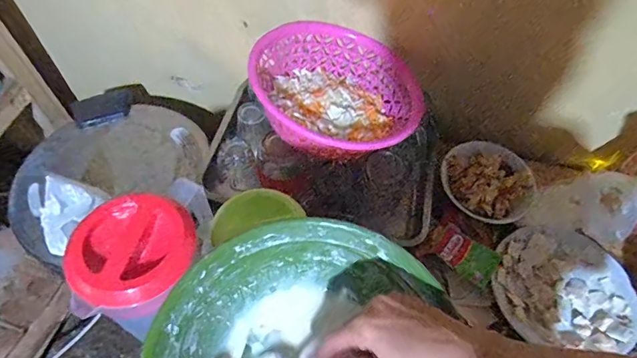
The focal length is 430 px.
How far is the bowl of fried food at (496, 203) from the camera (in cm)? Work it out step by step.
Edges: (441, 182), (535, 182)
Actual size ≈ 15.9 cm
Apparent size = 535 - 441 = 94 px
Distance from the camera = focal length · actual size / apparent size = 430 · 15.9 / 94 = 72.7 cm
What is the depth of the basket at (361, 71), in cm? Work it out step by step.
Edges: (251, 89), (422, 90)
Actual size ≈ 26.8 cm
Apparent size = √((422 - 251)² + (90 - 89)²) = 171 px
Distance from the camera = focal length · actual size / apparent size = 430 · 26.8 / 171 = 67.4 cm
